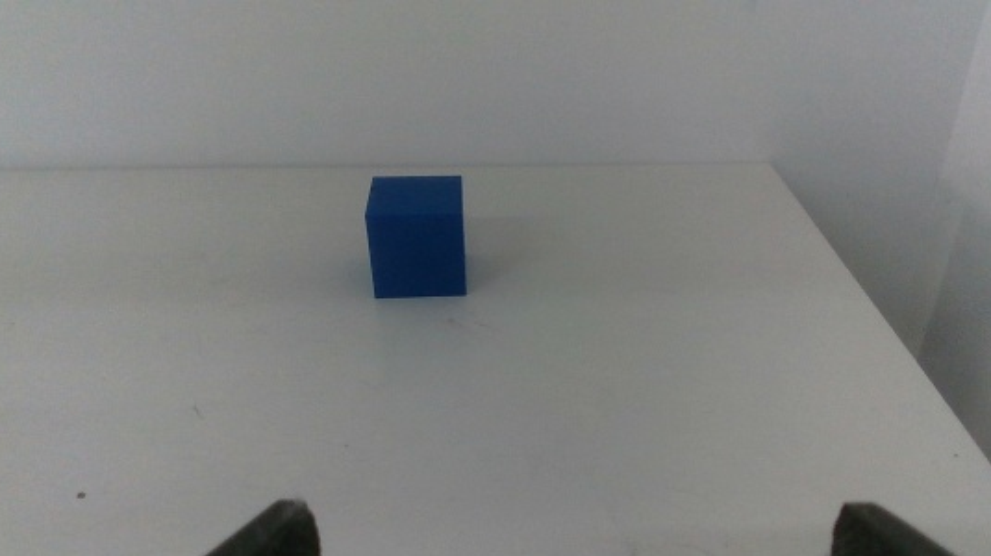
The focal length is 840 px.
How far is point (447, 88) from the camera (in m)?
0.62
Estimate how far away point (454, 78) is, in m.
0.62
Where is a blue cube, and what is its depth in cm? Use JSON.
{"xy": [415, 202], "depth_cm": 45.2}
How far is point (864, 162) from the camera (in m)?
0.67
